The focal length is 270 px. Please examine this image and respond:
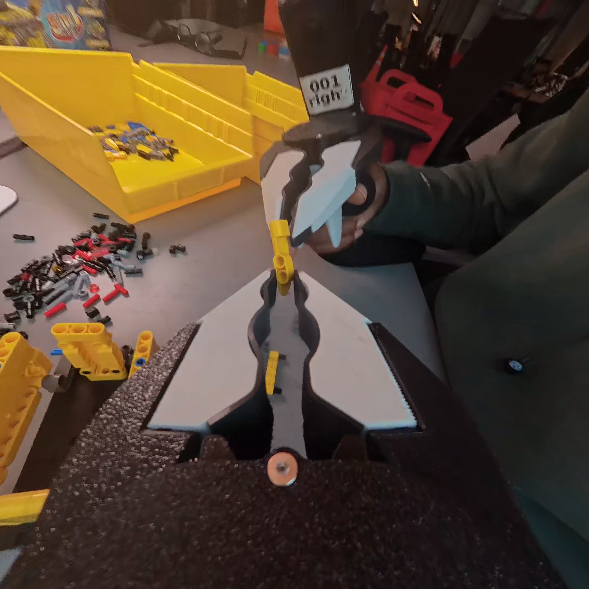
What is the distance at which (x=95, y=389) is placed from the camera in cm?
17.0

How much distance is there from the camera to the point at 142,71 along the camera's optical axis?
44.3 cm

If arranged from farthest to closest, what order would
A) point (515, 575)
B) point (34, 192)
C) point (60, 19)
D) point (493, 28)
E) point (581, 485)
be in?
1. point (493, 28)
2. point (60, 19)
3. point (34, 192)
4. point (581, 485)
5. point (515, 575)

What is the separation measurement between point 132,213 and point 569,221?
16.49 inches

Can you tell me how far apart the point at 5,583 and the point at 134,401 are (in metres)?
0.033

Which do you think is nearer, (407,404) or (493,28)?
(407,404)

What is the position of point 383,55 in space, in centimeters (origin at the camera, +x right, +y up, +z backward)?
(130.7, 353.5, -404.7)

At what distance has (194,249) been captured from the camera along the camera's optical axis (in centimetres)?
31.5

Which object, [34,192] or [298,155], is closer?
[298,155]

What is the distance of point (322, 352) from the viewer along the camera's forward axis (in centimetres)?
8.4

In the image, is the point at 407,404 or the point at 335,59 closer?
the point at 407,404

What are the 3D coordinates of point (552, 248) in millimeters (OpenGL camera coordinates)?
(208, 37, -220)

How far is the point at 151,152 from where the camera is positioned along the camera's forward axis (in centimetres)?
42.4

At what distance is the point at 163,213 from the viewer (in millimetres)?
347

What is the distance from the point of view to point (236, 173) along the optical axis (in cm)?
39.4

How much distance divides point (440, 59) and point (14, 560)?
513.6 cm

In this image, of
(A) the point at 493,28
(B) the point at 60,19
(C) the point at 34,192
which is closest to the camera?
(C) the point at 34,192

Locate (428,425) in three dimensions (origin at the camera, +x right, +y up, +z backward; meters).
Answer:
(0.032, -0.032, -0.064)

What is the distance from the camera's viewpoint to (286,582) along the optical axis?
38 mm

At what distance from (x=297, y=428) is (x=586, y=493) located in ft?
0.559

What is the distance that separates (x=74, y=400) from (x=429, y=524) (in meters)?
0.202

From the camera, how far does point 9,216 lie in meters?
0.287

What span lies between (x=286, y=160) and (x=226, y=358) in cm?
16.7
